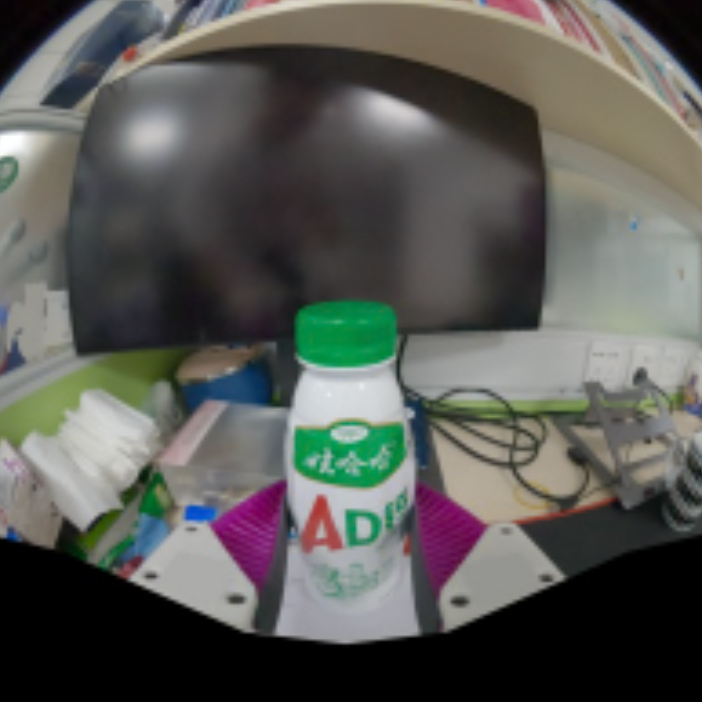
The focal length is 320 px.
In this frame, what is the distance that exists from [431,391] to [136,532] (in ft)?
1.383

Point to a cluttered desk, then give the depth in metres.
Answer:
[521, 496], 0.284 metres

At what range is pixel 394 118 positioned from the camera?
261 millimetres

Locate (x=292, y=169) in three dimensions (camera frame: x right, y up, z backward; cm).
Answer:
(-5.5, 17.3, -26.3)

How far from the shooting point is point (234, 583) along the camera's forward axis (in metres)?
0.064

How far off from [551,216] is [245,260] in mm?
453

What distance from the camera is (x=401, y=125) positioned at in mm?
265

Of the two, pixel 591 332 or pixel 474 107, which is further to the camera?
pixel 591 332

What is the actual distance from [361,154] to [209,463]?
1.090ft

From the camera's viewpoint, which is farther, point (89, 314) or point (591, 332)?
point (591, 332)

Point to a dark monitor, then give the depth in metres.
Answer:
(303, 198), 0.275 metres

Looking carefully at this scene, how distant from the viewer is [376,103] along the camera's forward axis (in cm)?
25.2

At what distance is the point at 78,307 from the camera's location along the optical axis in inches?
9.52

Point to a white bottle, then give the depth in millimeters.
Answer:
(347, 496), 100 millimeters

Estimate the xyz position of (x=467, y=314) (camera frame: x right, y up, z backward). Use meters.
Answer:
(0.133, 0.042, -0.346)

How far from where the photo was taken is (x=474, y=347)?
0.438 metres

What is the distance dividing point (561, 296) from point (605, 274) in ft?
0.367

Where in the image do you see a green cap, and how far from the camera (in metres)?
(347,332), 0.093 metres

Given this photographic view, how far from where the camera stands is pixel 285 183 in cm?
26.7

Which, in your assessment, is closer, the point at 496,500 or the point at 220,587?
the point at 220,587

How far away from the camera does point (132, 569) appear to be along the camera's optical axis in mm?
160
